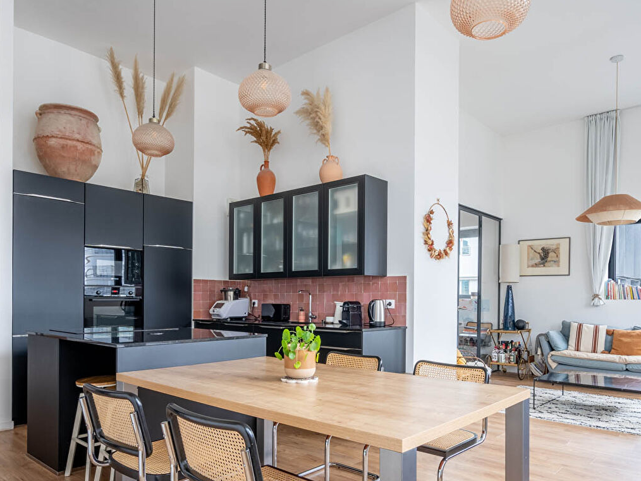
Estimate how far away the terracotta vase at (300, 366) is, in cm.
216.6
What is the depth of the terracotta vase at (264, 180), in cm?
527.3
